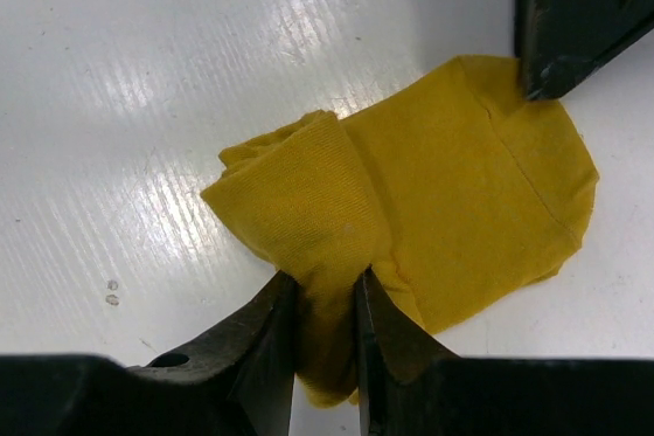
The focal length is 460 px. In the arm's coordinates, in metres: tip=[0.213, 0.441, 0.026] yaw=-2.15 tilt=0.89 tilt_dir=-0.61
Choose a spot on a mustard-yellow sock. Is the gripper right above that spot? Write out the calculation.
Mustard-yellow sock: at (474, 200)
Going straight down, the gripper lands at: (327, 276)
Gap right in the picture: about 0.052 m
Gap up in the picture: about 0.025 m
Picture right, in the arm's axes = (cos(yaw), sin(yaw)) = (cos(-2.15), sin(-2.15)) = (-0.547, -0.837)
Picture up, in the arm's axes = (-sin(yaw), cos(yaw)) = (0.837, -0.547)
Move = gap right * picture right + gap up * picture up = 0.052 * (-0.547, -0.837) + 0.025 * (0.837, -0.547) = (-0.008, -0.057) m
New position = tip + move = (0.213, 0.441) + (-0.008, -0.057) = (0.205, 0.384) m
Length of the move = sqrt((-0.008)^2 + (-0.057)^2) = 0.058 m
Lined up (within 0.02 m)? 0.058 >= 0.02, so no
